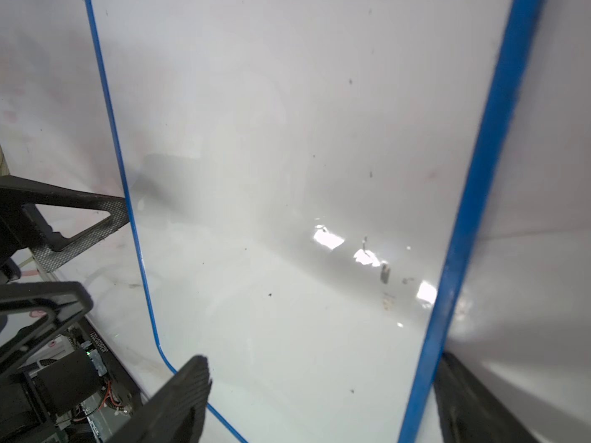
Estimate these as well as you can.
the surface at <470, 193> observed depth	7 cm
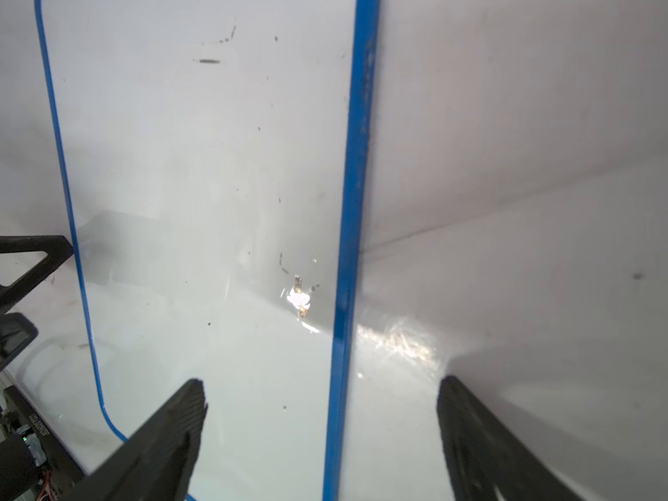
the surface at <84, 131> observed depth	17 cm
